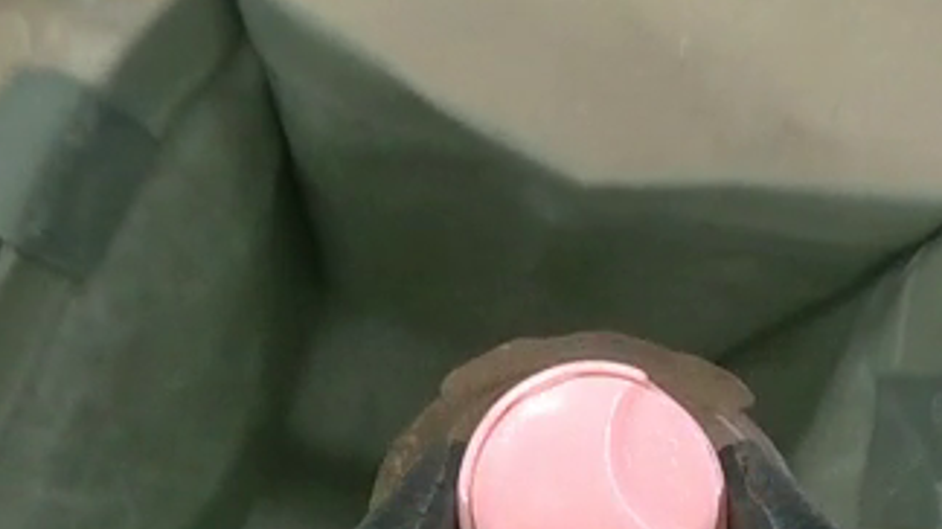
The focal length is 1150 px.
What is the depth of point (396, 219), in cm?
36.2
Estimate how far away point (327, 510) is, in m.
0.518
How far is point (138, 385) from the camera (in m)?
0.303
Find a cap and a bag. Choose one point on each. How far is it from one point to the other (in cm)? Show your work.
Cap: at (591, 475), depth ≈ 12.2 cm
Bag: at (216, 263), depth ≈ 32.1 cm
Difference across the image ≈ 11.4 cm
Depth difference = 32.1 - 12.2 = 19.9 cm
Distance = √(difference across the image² + depth difference²) = √(11.4² + 19.9²) = 22.9 cm
